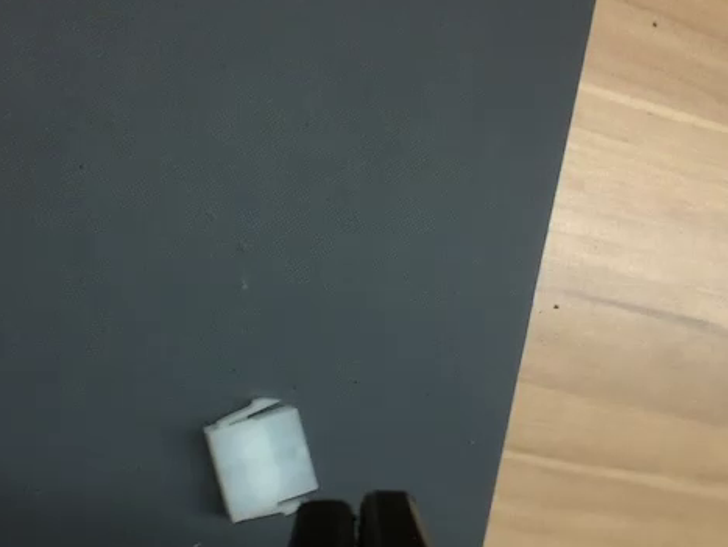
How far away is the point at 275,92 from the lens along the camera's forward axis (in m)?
0.25

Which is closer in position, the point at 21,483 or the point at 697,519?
the point at 21,483

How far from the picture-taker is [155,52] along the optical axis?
0.804 ft

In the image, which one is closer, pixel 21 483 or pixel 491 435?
pixel 21 483

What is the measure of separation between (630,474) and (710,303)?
0.188 ft

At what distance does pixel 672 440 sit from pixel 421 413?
8.1 centimetres

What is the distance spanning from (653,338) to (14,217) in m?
0.18

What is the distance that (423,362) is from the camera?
0.26m

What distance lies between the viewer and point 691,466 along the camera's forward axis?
0.29 meters

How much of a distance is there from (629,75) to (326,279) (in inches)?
4.38

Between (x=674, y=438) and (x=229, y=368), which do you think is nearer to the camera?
(x=229, y=368)

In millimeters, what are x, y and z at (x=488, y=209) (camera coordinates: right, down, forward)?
(35, -18, 272)

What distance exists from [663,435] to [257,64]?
16.0 centimetres

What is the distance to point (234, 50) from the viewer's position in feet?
0.82

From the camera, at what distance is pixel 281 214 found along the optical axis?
25.3 centimetres

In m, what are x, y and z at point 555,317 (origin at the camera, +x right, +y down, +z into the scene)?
(0.055, 0.013, 0.278)

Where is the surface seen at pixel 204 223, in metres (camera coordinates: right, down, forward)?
(-0.042, -0.013, 0.247)

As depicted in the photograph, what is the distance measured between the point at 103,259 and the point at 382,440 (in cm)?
8.9

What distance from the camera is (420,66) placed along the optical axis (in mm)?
268

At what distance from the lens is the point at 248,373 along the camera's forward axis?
24.9 cm

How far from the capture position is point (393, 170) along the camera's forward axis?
10.39 inches
